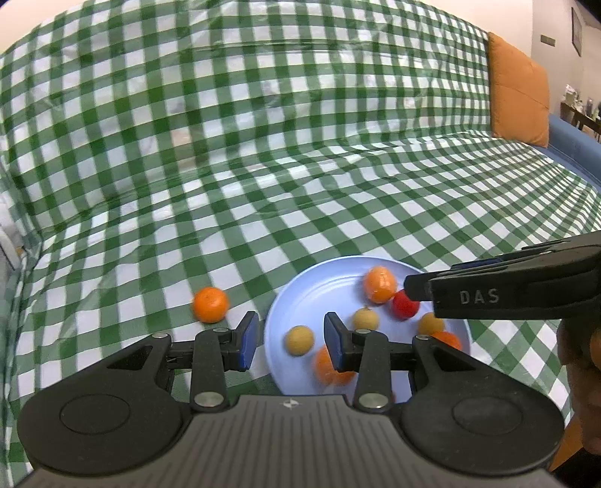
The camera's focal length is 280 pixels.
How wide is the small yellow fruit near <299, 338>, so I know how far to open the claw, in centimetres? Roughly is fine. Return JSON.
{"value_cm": 3}

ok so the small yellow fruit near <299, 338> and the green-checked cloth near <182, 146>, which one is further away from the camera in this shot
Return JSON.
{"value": "green-checked cloth"}

